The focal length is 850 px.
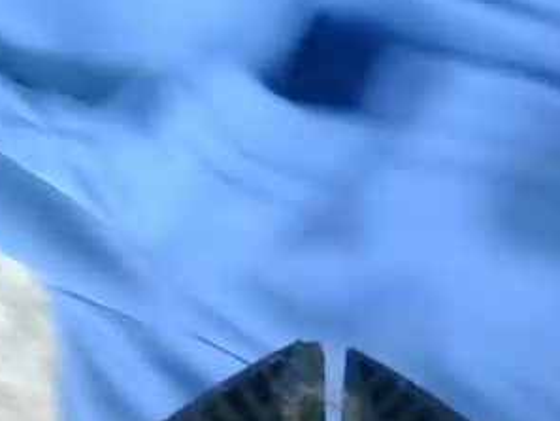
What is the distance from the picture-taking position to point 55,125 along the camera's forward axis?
6.32 inches

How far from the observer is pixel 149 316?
7.03 inches

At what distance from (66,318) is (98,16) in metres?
0.07

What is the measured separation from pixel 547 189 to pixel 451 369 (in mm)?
40

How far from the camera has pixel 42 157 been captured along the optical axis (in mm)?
165

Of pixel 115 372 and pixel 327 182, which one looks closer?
pixel 327 182

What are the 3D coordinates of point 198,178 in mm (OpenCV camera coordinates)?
(-14, -6, 156)

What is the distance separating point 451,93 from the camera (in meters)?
0.14

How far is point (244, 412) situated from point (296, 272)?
47 mm

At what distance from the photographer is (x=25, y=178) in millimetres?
174

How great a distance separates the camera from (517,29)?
0.433 feet

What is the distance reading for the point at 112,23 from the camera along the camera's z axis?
0.15m

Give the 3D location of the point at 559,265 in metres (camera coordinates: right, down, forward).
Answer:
(0.046, 0.009, 0.136)

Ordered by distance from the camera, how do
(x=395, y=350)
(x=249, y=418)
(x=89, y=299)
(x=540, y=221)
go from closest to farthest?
(x=249, y=418)
(x=540, y=221)
(x=395, y=350)
(x=89, y=299)

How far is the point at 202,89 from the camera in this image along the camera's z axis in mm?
148

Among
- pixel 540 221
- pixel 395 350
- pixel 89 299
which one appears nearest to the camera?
pixel 540 221

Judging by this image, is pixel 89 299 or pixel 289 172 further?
pixel 89 299

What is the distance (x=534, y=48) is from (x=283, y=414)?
69 millimetres

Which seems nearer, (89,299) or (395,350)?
(395,350)

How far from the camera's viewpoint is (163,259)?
0.17m

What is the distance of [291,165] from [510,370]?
54 mm

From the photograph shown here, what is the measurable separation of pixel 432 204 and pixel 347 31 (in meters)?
0.03

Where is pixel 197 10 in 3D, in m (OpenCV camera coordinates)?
(-0.014, -0.033, 0.145)
